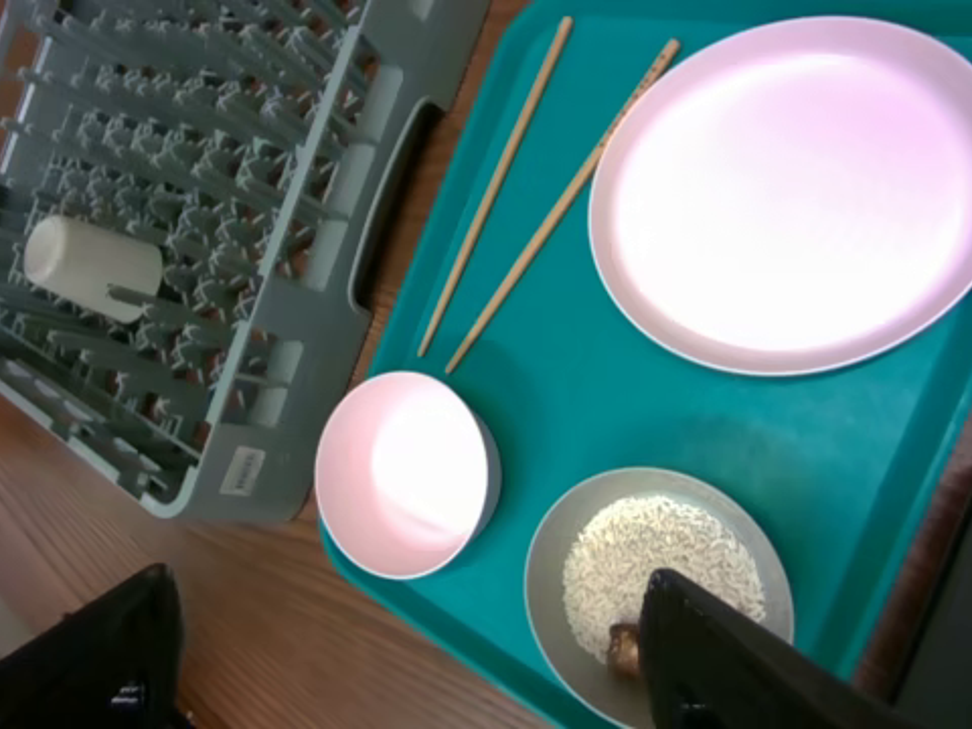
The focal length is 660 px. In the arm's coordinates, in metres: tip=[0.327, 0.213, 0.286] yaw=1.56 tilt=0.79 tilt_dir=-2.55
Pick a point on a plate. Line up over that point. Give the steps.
Plate: pixel (806, 181)
Spot straight below the gripper: (688, 524)
Offset right in the picture ≈ 0.070 m
Offset up in the picture ≈ 0.174 m
Picture right, in the arm's axes = (cos(yaw), sin(yaw)) = (cos(1.56), sin(1.56)) = (0.011, 1.000)
Picture up, in the arm's axes = (-sin(yaw), cos(yaw)) = (-1.000, 0.011)
Move = offset right * picture right + offset up * picture up = 0.070 * (0.011, 1.000) + 0.174 * (-1.000, 0.011) = (-0.173, 0.072) m
Target = tip + move = (0.327, 0.213) + (-0.173, 0.072) = (0.154, 0.285) m
Distance to move = sqrt((-0.173)^2 + 0.072^2) = 0.187 m
Lined up before moving (within 0.02 m)? 0.187 >= 0.02, so no
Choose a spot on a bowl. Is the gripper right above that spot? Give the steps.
Bowl: pixel (406, 464)
Spot straight below the gripper: (688, 524)
Offset right in the picture ≈ -0.170 m
Offset up in the picture ≈ 0.034 m
Picture right, in the arm's axes = (cos(yaw), sin(yaw)) = (cos(1.56), sin(1.56)) = (0.011, 1.000)
Picture up, in the arm's axes = (-sin(yaw), cos(yaw)) = (-1.000, 0.011)
Move = offset right * picture right + offset up * picture up = -0.170 * (0.011, 1.000) + 0.034 * (-1.000, 0.011) = (-0.036, -0.170) m
Target = tip + move = (0.327, 0.213) + (-0.036, -0.170) = (0.291, 0.043) m
Distance to move = sqrt((-0.036)^2 + (-0.170)^2) = 0.174 m
Lined up (within 0.02 m)? 0.174 >= 0.02, so no
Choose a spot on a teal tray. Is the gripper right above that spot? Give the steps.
Teal tray: pixel (825, 446)
Spot straight below the gripper: (688, 524)
Offset right in the picture ≈ 0.064 m
Offset up in the picture ≈ 0.039 m
Picture right, in the arm's axes = (cos(yaw), sin(yaw)) = (cos(1.56), sin(1.56)) = (0.011, 1.000)
Picture up, in the arm's axes = (-sin(yaw), cos(yaw)) = (-1.000, 0.011)
Move = offset right * picture right + offset up * picture up = 0.064 * (0.011, 1.000) + 0.039 * (-1.000, 0.011) = (-0.038, 0.064) m
Target = tip + move = (0.327, 0.213) + (-0.038, 0.064) = (0.289, 0.277) m
Distance to move = sqrt((-0.038)^2 + 0.064^2) = 0.074 m
Lined up (within 0.02 m)? 0.074 >= 0.02, so no
